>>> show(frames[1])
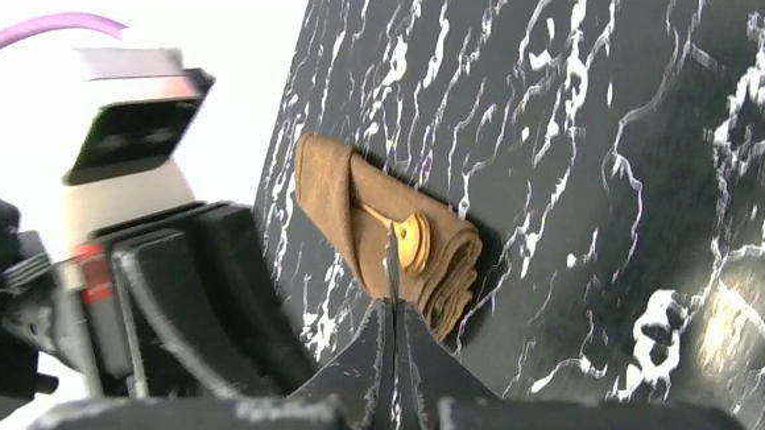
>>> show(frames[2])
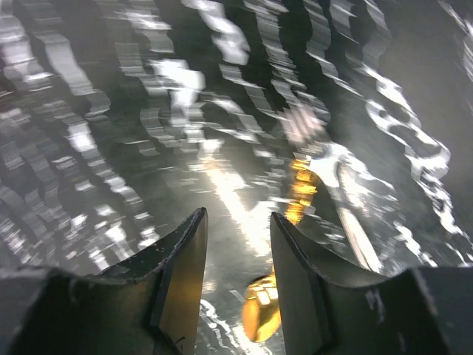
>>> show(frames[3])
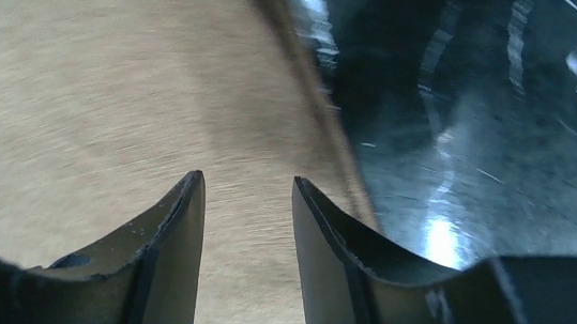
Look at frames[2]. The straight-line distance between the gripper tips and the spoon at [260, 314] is 18.7 cm.
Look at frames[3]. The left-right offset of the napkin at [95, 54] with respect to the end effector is 5.9 cm left.
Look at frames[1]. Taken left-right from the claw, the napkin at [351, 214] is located 4.1 cm left.
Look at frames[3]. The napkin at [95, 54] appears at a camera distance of 16.7 cm.
